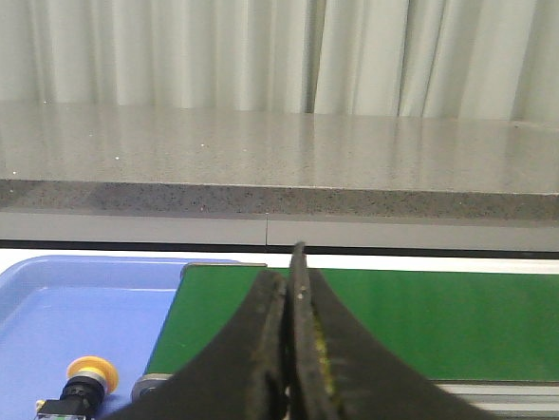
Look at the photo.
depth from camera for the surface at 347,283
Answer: 16.4in
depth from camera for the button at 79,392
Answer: 13.6in
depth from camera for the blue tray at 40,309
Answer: 19.1in
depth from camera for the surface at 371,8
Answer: 41.8in
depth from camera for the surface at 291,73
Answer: 43.8in
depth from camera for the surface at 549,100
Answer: 45.8in
